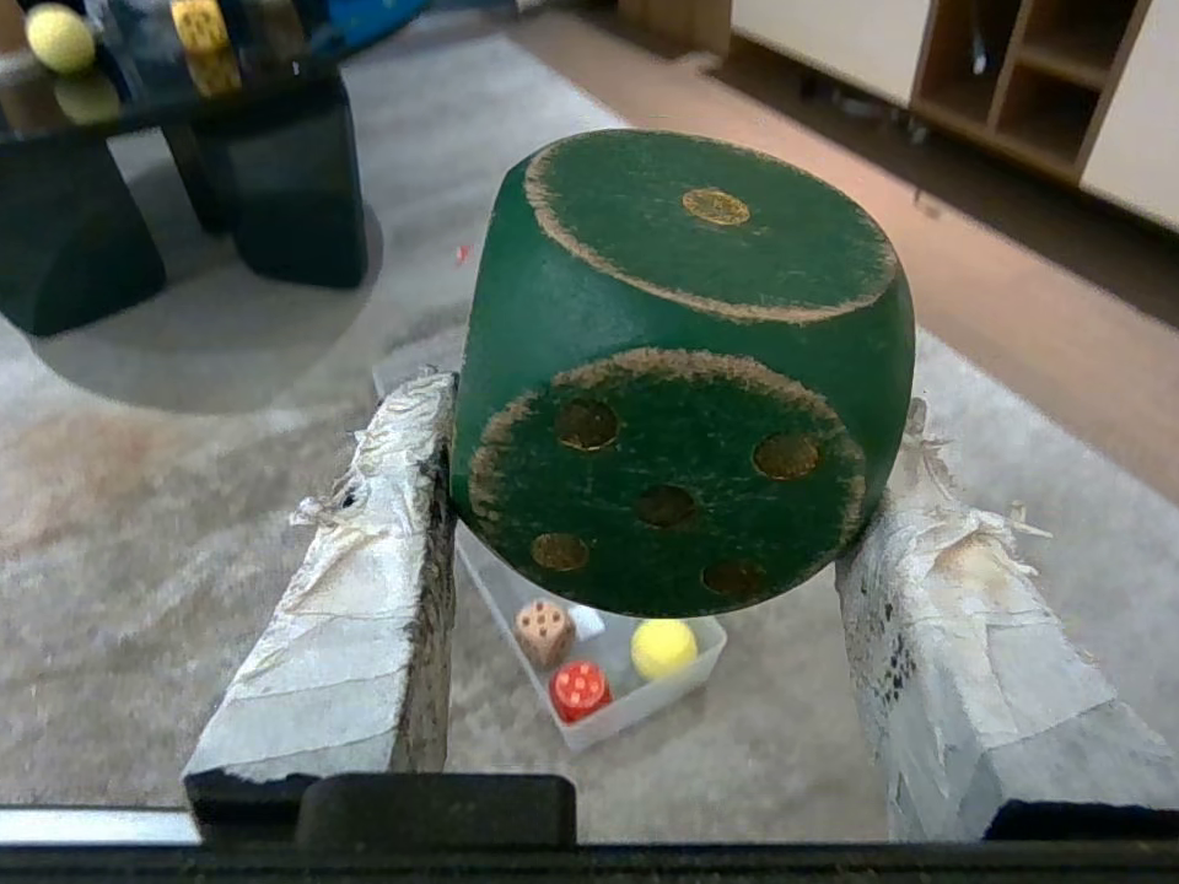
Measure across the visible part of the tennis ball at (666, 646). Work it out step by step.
True size: about 6.4 cm
Edge pixels: (631, 655), (695, 639)
Size in the image = sqrt((695 - 631)^2 + (655 - 639)^2) = 66 px
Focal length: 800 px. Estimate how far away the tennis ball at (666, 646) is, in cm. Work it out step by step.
Distance = focal length * true size / size in the image = 800 * 6.4 / 66 = 77.6 cm
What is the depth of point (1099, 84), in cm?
118.7
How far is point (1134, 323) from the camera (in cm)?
117.3
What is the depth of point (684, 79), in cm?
195.4
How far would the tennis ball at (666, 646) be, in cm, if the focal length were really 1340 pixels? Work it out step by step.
Distance = focal length * true size / size in the image = 1340 * 6.4 / 66 = 129.9 cm
